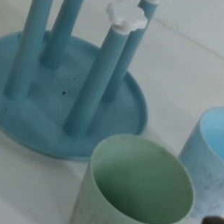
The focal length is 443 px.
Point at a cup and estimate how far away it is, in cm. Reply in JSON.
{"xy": [133, 200], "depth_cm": 36.2}
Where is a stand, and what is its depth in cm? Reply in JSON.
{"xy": [64, 94], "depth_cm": 47.5}
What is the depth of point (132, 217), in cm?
36.4
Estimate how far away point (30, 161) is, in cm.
40.2
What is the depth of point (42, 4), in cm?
36.7
